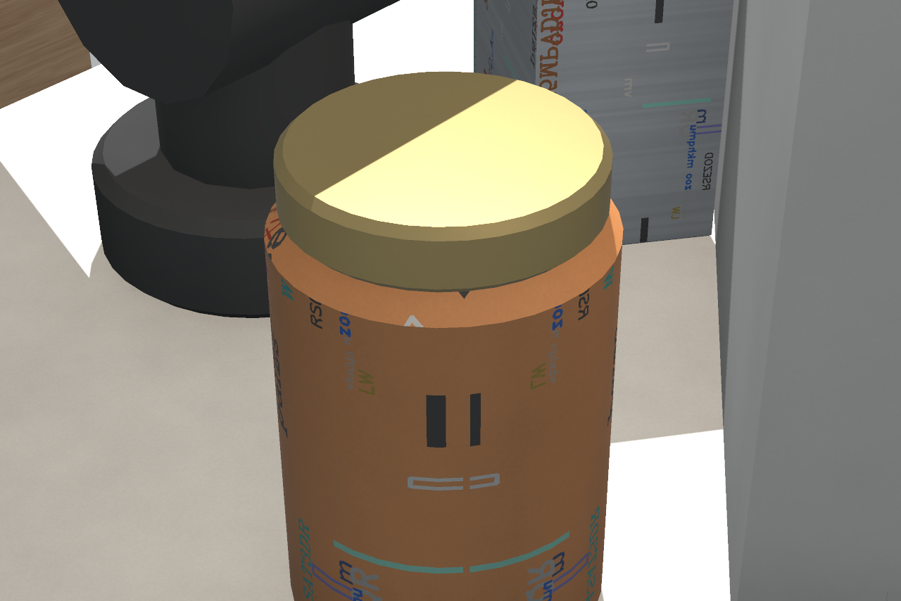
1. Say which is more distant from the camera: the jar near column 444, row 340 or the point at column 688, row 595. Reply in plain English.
Measured from the camera, the farther of the jar near column 444, row 340 and the point at column 688, row 595 is the point at column 688, row 595.
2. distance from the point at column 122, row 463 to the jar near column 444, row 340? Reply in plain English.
Measured in 3D, the distance from the point at column 122, row 463 to the jar near column 444, row 340 is 160 millimeters.
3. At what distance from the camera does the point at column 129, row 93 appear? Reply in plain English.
Seen from the camera, the point at column 129, row 93 lies at a depth of 647 millimeters.
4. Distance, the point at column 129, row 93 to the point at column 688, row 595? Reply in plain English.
The Euclidean distance from the point at column 129, row 93 to the point at column 688, row 595 measures 325 millimeters.
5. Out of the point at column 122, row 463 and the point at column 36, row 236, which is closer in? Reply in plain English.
Between the point at column 122, row 463 and the point at column 36, row 236, the lens is nearest to the point at column 122, row 463.
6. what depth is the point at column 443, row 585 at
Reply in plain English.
In camera coordinates, the point at column 443, row 585 has a depth of 373 millimeters.
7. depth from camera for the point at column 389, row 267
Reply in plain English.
The point at column 389, row 267 is at a depth of 332 millimeters.
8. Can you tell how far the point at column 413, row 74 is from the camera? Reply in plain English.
The distance between the lens and the point at column 413, row 74 is 381 millimeters.
